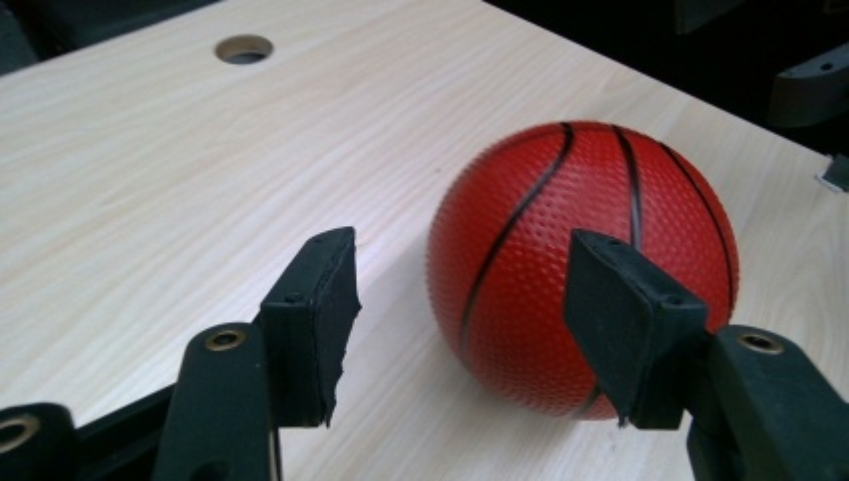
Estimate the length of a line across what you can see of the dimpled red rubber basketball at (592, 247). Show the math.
Actual size: about 12.0 cm
Endpoints: (458, 358), (692, 166)
Apparent size = sqrt((692 - 458)^2 + (358 - 166)^2) = 303 px
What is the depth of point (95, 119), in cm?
31.1
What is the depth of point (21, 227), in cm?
25.0
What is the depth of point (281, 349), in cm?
7.3
